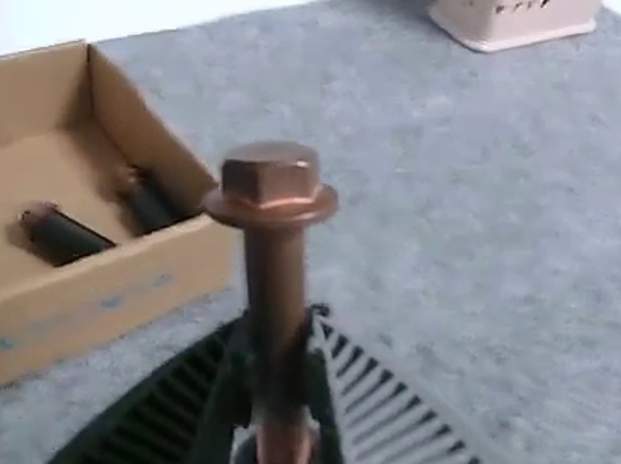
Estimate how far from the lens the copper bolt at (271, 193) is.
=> Seen from the camera, the copper bolt at (271, 193) lies at a depth of 10.3 centimeters.
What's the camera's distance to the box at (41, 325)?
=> From the lens, the box at (41, 325) is about 26.0 centimeters away.
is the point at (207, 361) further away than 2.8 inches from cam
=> yes
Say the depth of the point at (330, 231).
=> The distance between the lens and the point at (330, 231) is 36.5 centimeters.
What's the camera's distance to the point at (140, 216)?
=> The depth of the point at (140, 216) is 33.8 centimeters.
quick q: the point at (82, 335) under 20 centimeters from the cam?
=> no
